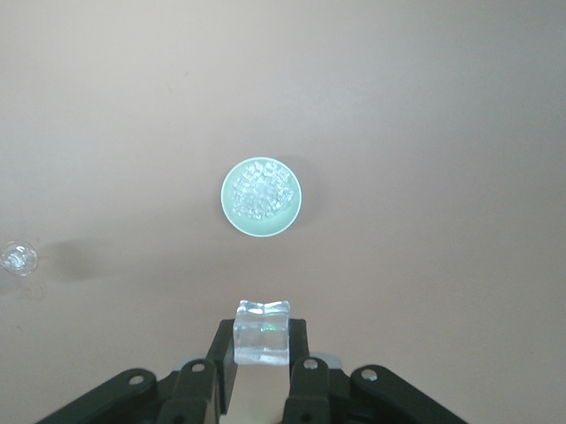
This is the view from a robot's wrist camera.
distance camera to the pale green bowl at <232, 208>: 591 mm.
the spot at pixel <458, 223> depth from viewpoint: 631 mm.
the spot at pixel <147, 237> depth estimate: 640 mm.
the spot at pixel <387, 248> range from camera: 641 mm.
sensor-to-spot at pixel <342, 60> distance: 577 mm.
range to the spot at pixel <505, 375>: 695 mm.
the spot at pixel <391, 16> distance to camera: 563 mm.
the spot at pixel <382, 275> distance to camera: 651 mm.
